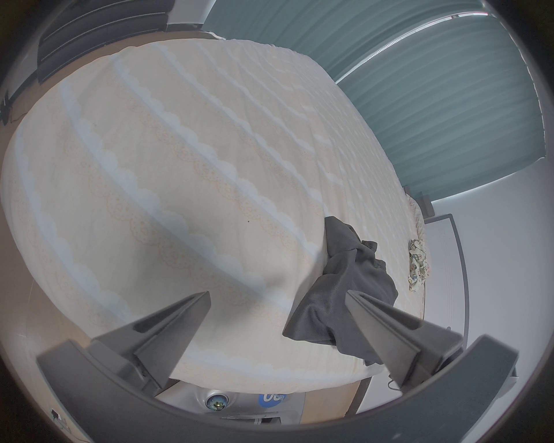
(1) Please determine how far apart point (274, 95) and point (368, 164) are. Use cm. Just the number.
Solution: 44.5
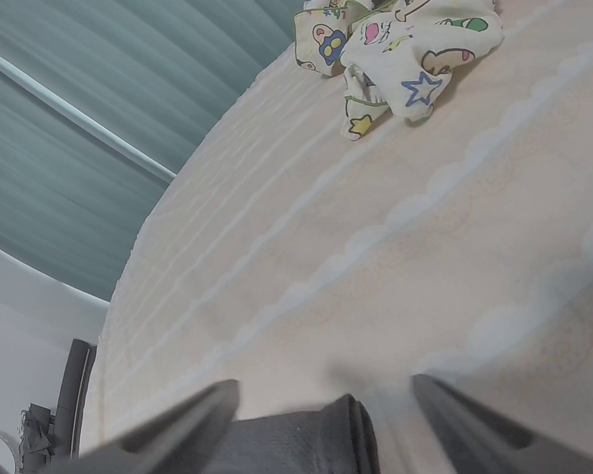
(2) Please determine how far apart point (457, 97) and point (225, 97) are. Use cm. Just the number.
Solution: 147.0
